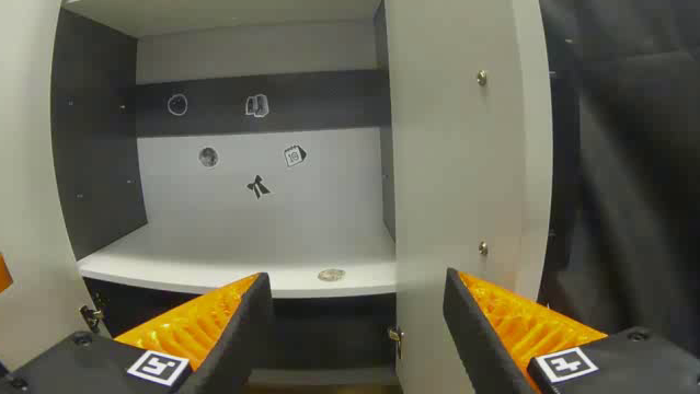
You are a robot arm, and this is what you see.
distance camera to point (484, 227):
6.2 inches
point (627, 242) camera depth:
27.0 inches
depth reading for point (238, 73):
23.6 inches
